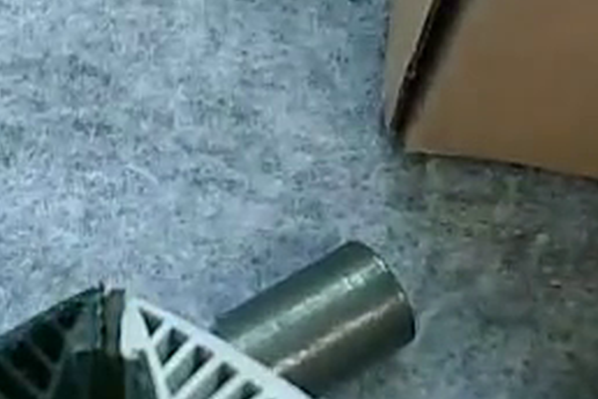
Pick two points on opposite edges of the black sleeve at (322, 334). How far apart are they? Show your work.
True size: about 1.6 cm
Edge pixels: (289, 277), (346, 376)
Size in the image = sqrt((346 - 289)^2 + (376 - 277)^2) = 114 px
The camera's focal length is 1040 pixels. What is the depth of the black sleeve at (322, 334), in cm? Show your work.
Depth = focal length * true size / size in the image = 1040 * 1.6 / 114 = 14.6 cm
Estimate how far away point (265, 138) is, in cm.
17.7
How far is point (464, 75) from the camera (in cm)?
14.5
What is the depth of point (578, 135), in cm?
15.5
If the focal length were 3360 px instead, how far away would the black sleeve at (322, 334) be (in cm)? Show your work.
Depth = focal length * true size / size in the image = 3360 * 1.6 / 114 = 47.2 cm
